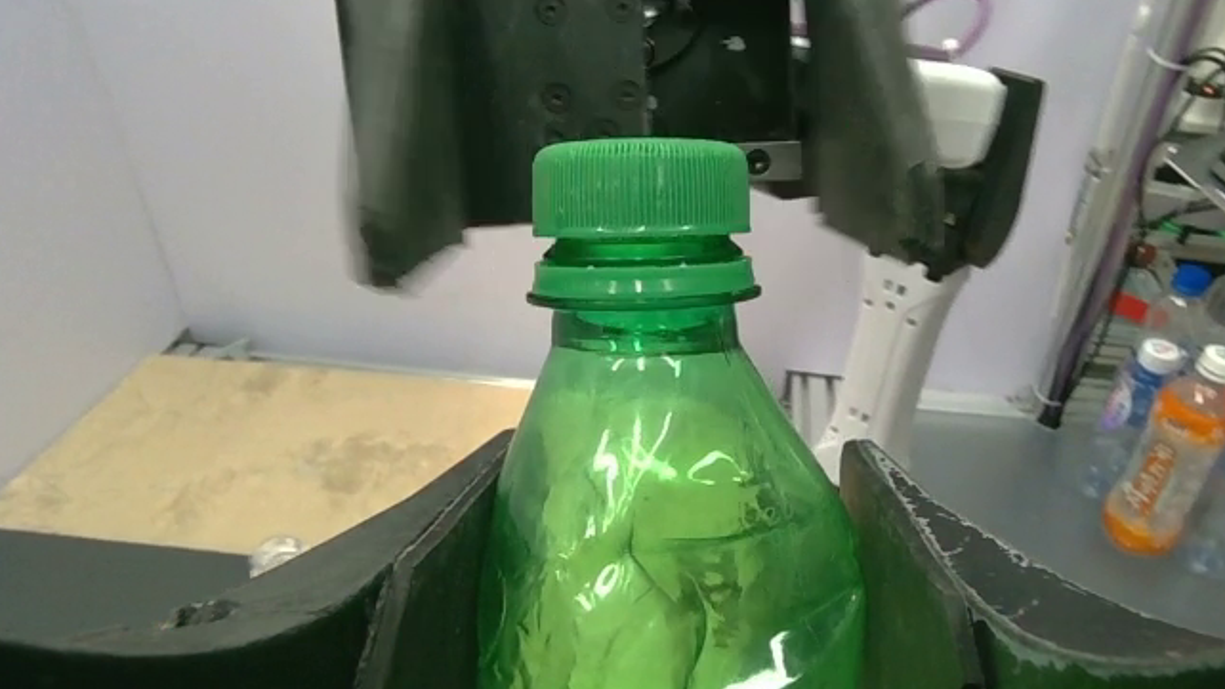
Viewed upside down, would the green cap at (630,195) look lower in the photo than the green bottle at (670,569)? Yes
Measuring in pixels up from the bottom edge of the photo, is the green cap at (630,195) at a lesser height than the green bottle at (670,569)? No
